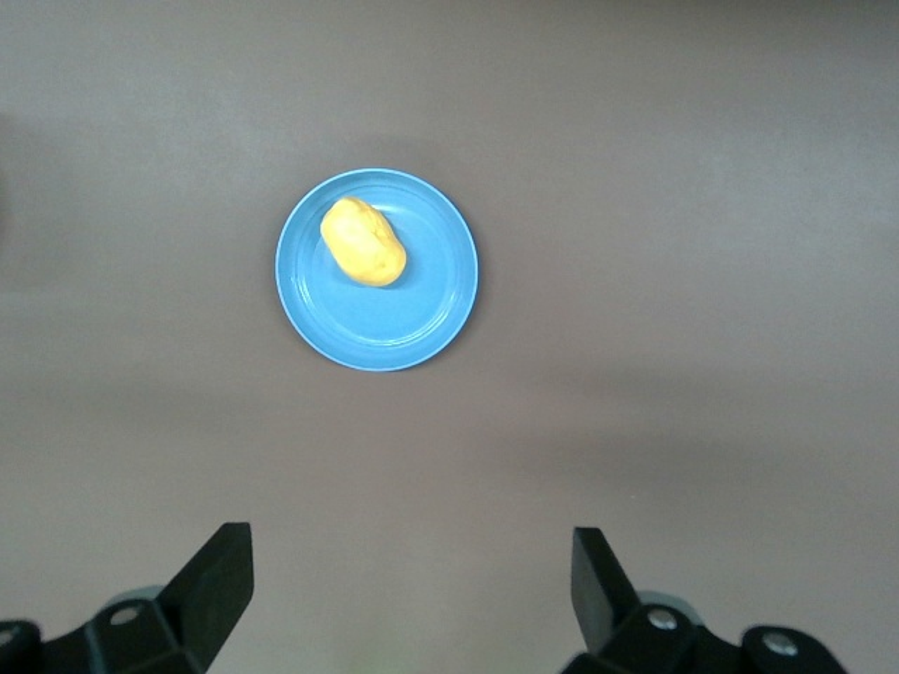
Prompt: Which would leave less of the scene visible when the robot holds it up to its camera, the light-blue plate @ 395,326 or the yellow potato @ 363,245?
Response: the light-blue plate

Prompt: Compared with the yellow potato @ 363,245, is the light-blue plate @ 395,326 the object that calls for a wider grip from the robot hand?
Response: yes

